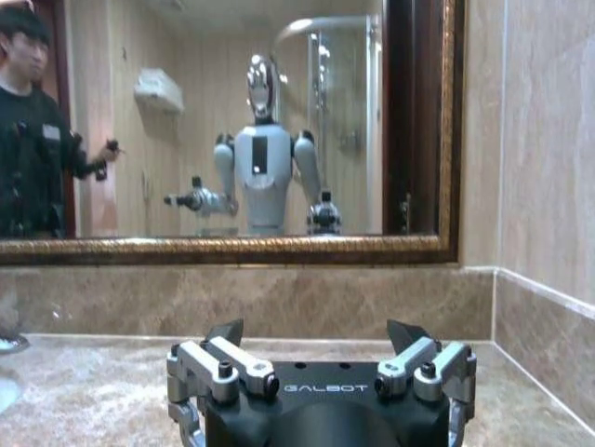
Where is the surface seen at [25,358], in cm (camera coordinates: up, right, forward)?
(-20.5, -58.5, 64.0)

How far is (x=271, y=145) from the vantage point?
1.445m

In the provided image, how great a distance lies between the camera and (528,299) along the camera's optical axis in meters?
0.477

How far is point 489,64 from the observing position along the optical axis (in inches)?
22.46

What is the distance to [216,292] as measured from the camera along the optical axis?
2.295 feet

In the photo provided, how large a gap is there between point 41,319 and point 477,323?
991 millimetres

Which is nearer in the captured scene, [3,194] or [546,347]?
[546,347]

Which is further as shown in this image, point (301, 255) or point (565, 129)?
point (301, 255)

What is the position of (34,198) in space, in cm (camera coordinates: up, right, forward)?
(11.4, -129.7, 146.5)

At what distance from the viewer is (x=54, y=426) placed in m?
0.452

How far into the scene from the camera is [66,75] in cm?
216.9

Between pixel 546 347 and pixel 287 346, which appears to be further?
pixel 287 346

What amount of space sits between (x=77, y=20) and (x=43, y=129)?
110.3cm

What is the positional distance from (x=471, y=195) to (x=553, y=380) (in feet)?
0.861

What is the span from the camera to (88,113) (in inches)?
86.82

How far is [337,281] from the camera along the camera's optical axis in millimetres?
628

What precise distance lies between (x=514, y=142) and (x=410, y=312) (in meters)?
0.298

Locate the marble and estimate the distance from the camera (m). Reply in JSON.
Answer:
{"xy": [93, 391], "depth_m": 0.528}
